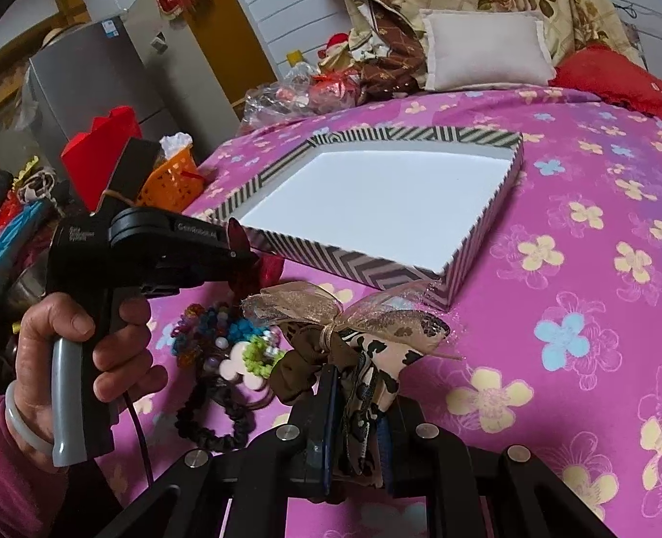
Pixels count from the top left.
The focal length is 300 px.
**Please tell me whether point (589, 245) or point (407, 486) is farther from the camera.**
point (589, 245)

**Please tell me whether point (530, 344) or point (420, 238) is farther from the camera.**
point (420, 238)

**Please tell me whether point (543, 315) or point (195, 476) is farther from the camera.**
point (543, 315)

